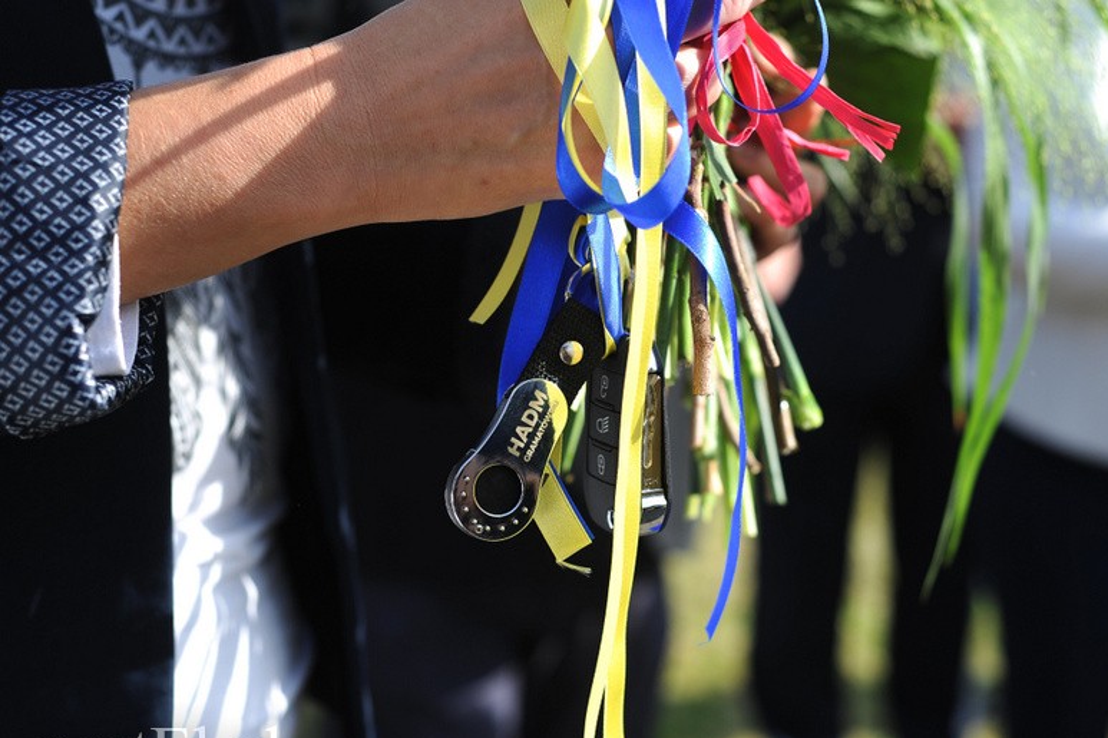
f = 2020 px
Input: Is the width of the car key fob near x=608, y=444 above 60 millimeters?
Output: no
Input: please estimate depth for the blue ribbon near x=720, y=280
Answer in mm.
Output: 834 millimeters
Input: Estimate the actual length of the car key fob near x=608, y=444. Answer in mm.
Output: 79 millimeters
